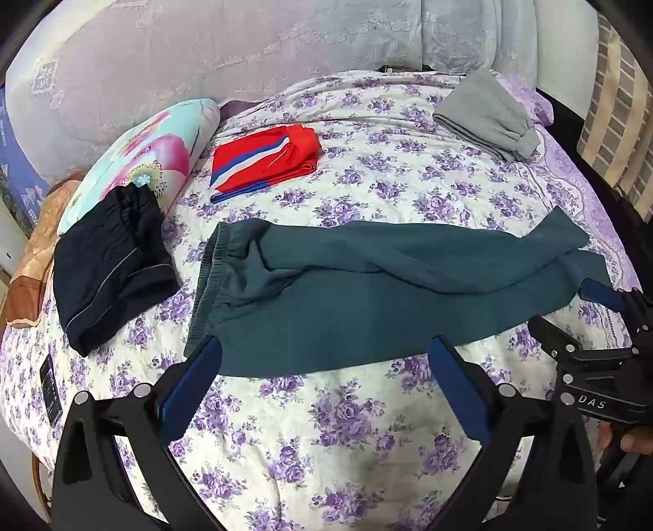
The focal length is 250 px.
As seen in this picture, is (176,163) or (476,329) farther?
(176,163)

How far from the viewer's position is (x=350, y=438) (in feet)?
0.681

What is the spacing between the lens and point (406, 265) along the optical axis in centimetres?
29.4

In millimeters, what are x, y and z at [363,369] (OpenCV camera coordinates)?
(42, 107, 248)

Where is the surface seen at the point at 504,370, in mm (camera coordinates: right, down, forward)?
(214, 121, 224)

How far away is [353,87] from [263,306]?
22.08 inches

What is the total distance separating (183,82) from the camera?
1.627 feet

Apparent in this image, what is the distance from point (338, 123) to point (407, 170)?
225 millimetres

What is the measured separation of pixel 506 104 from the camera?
1.333ft

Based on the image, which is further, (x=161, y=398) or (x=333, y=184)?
(x=333, y=184)

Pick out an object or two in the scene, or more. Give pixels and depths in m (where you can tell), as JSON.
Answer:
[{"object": "floral pillow", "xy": [143, 163], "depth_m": 0.381}, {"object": "padded headboard", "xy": [204, 61]}]

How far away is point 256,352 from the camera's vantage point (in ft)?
0.897

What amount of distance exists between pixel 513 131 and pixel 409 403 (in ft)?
2.023

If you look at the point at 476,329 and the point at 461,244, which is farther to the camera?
the point at 461,244

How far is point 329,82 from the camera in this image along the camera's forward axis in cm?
50.9

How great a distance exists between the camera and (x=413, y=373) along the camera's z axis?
23.9 cm

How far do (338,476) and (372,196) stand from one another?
390 millimetres

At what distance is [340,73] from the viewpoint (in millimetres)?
507
